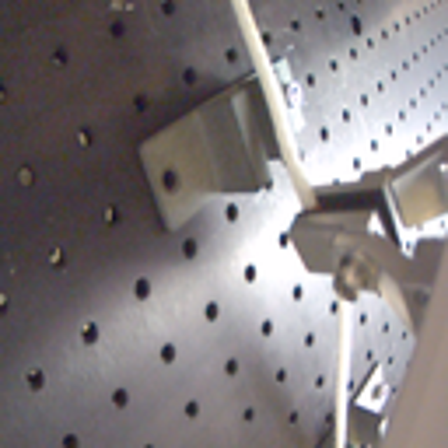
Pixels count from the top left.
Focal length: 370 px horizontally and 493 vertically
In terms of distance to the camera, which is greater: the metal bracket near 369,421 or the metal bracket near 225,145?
the metal bracket near 369,421
